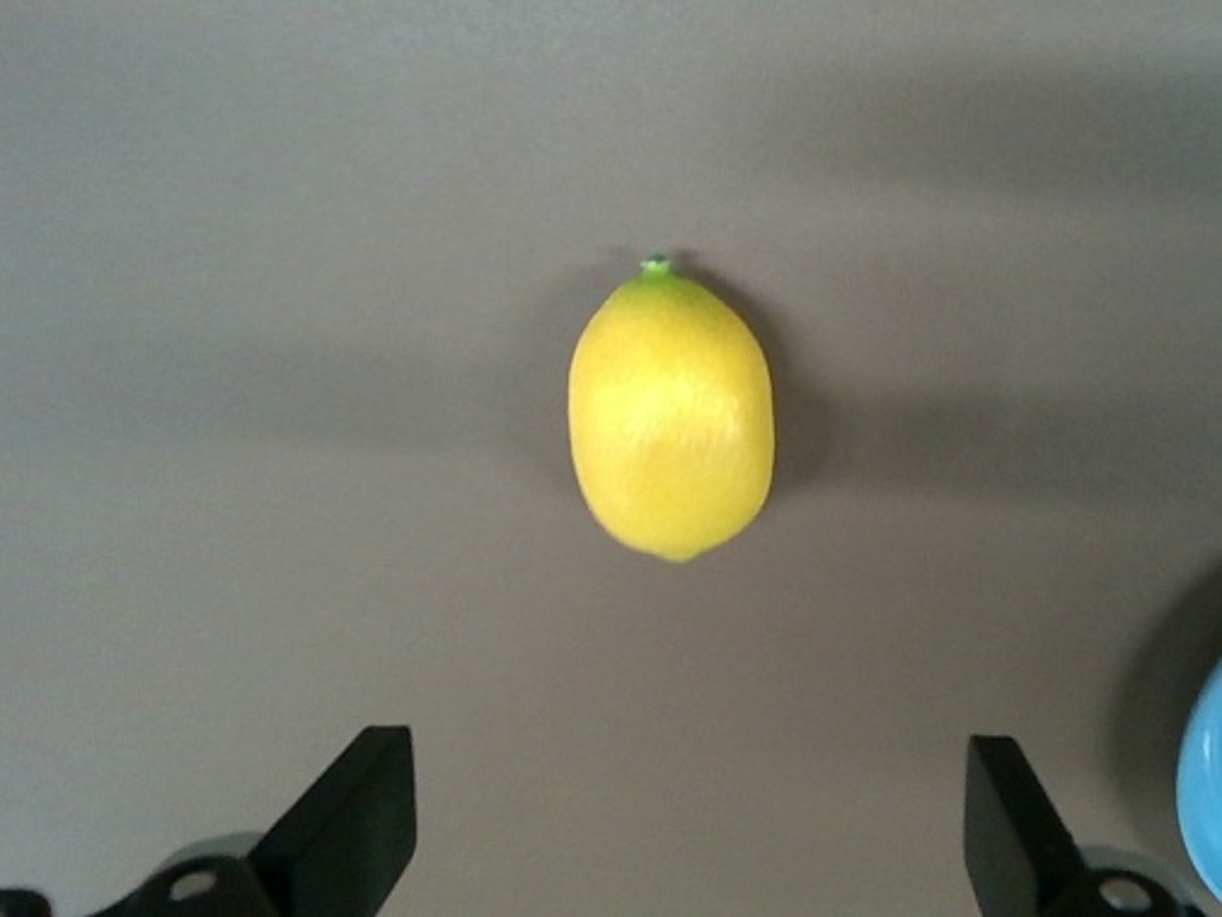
Check whether the width of the lemon is under 4 centimeters.

No

What would a ruler say the lemon is, lengthwise?

Approximately 8.9 centimeters

